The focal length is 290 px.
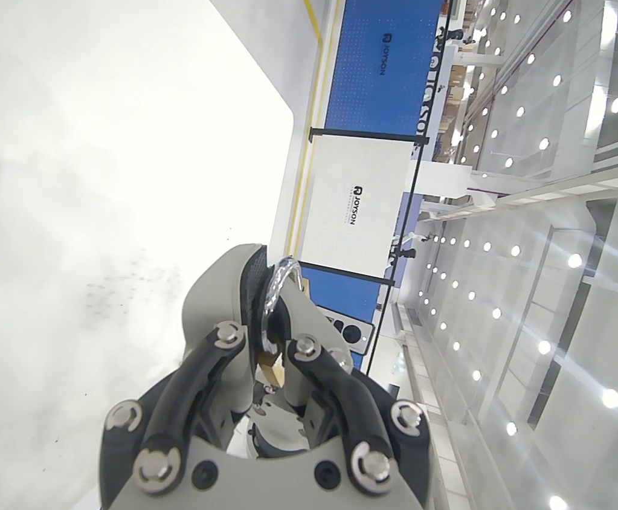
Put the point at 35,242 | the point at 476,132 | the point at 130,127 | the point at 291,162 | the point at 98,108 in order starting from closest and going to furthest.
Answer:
the point at 35,242 < the point at 98,108 < the point at 130,127 < the point at 291,162 < the point at 476,132

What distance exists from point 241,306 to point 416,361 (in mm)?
7275

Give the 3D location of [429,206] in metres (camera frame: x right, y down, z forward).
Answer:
(2.574, -1.020, 6.582)

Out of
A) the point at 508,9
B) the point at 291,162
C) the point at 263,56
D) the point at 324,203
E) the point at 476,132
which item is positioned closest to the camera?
the point at 263,56

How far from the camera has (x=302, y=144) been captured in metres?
2.965

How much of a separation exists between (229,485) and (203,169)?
0.389m

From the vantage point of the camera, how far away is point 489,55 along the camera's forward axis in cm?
567.8

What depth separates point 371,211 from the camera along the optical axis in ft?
10.182

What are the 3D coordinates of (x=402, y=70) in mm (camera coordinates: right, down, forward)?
(874, -1742, 2901)

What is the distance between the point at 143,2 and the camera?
240 millimetres

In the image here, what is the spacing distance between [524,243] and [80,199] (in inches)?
255.67

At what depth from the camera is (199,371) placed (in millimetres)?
75

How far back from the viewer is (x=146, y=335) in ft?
1.100

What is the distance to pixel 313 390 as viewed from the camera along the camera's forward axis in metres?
0.083

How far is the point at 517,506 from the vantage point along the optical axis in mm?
4143

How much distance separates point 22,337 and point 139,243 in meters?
0.135

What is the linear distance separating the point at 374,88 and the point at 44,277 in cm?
332.6

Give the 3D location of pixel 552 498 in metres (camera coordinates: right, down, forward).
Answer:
(3.335, 3.283, 3.714)

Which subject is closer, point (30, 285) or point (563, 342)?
point (30, 285)

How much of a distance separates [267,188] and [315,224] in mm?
2629

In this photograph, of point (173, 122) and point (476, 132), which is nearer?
point (173, 122)

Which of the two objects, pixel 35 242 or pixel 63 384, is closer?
pixel 35 242

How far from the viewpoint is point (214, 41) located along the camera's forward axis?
347 millimetres
